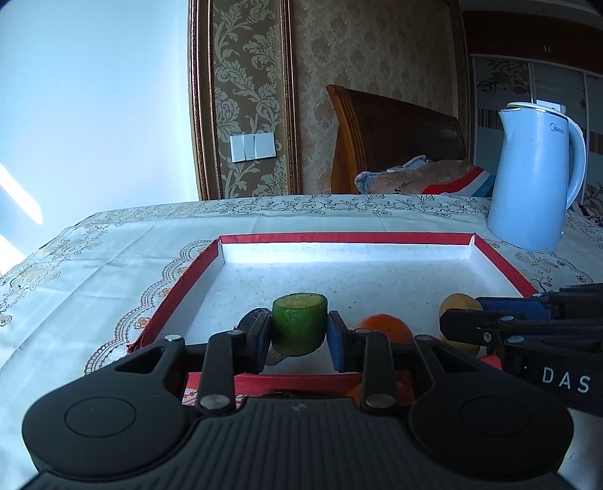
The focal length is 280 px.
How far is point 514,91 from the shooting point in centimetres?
217.4

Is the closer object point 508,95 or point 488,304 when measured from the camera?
point 488,304

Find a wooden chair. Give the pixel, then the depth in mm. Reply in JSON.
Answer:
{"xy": [391, 128], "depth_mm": 1335}

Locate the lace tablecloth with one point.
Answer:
[94, 264]

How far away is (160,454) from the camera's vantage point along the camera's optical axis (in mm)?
40

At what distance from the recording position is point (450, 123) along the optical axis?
77.91 inches

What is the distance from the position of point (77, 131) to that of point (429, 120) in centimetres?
199.6

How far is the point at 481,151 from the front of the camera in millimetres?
2807

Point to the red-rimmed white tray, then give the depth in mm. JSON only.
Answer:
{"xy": [346, 238], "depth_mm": 314}

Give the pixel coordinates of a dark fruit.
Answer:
(251,320)

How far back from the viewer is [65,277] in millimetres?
305

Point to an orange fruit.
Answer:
(384, 327)

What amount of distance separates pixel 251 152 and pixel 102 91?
0.549m

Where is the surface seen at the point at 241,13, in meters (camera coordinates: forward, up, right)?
(0.697, 0.819, -0.195)

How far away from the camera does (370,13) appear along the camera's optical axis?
1.137 metres

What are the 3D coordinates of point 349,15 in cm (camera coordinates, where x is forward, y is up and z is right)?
(105.1, 120.8, 26.3)

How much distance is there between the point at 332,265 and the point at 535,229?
33.7 cm

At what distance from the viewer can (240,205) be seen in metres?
0.569

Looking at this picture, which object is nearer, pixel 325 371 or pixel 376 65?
pixel 325 371

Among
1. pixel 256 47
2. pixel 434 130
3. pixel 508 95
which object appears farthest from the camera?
pixel 508 95

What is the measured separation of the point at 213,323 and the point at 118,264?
21.7cm

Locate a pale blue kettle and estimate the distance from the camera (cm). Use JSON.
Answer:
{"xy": [534, 177], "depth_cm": 30.7}

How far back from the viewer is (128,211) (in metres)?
0.593
